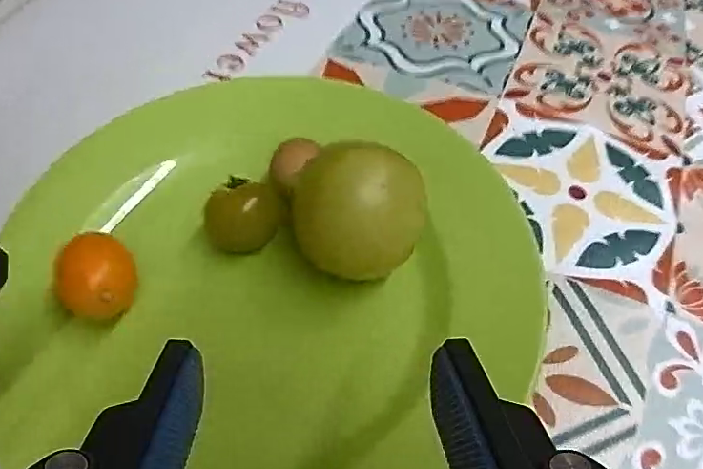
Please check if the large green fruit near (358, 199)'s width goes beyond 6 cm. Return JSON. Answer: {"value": false}
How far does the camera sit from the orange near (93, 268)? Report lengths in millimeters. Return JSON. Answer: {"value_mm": 202}
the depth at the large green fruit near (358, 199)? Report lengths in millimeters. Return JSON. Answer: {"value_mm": 194}
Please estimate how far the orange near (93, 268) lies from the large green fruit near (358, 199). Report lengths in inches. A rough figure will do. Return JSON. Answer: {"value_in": 4}
